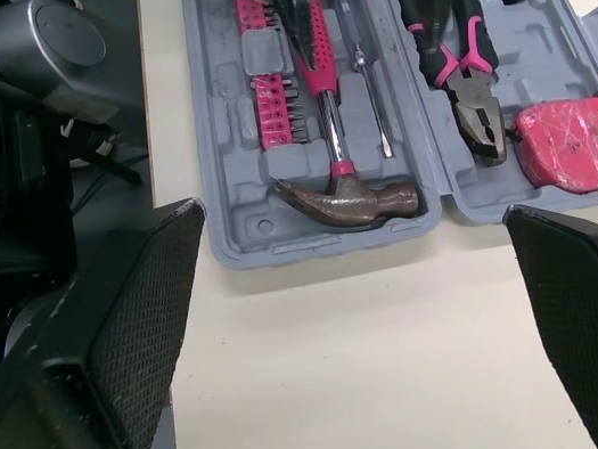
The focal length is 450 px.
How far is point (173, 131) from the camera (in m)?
0.263
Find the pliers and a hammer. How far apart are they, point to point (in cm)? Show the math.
Pliers: pixel (464, 78), depth ≈ 27.2 cm
Hammer: pixel (352, 204), depth ≈ 23.6 cm
Difference across the image ≈ 10.4 cm
Depth difference = 27.2 − 23.6 = 3.6 cm
Total distance = √(difference across the image² + depth difference²) = √(10.4² + 3.6²) = 11.0 cm
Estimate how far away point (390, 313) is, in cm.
23.3
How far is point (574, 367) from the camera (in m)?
0.077
